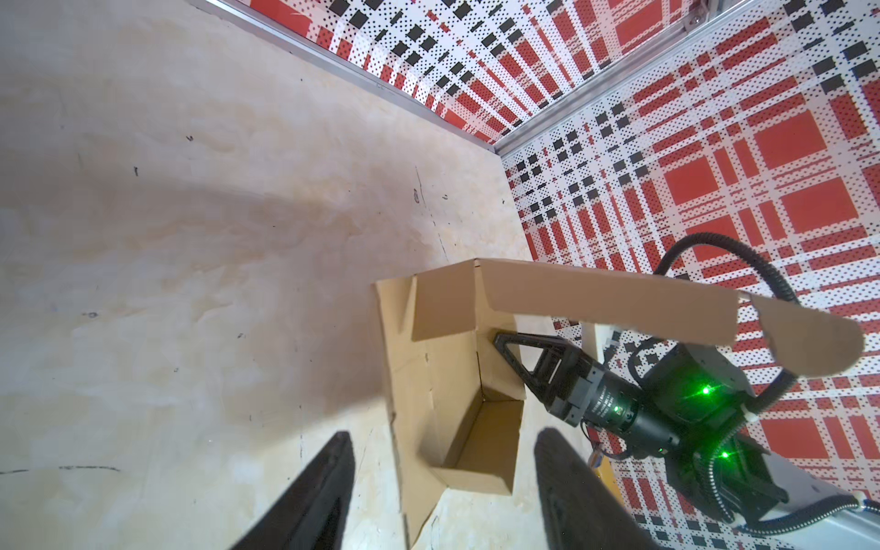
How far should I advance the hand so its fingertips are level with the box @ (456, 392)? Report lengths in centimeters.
15.4
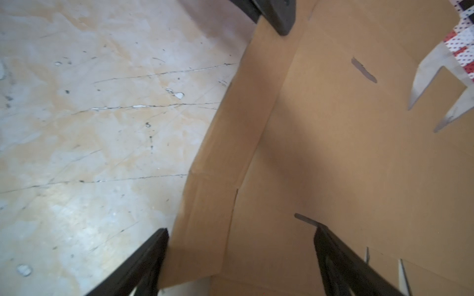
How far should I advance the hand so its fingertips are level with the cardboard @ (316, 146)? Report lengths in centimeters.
7.6
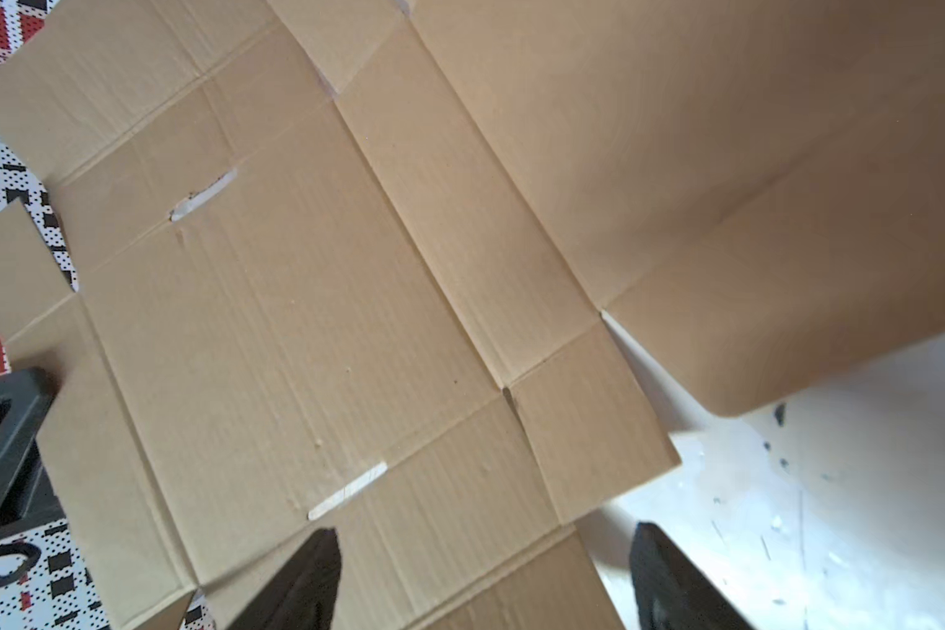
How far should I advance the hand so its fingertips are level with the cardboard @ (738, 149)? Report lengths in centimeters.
6.3
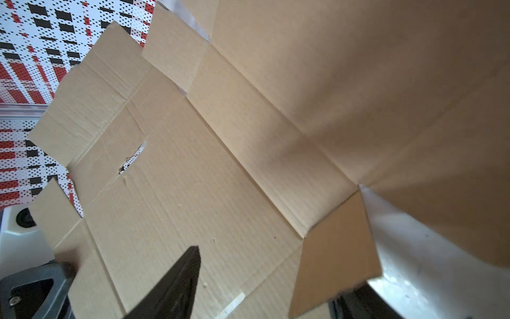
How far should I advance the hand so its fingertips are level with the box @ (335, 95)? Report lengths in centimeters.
4.3
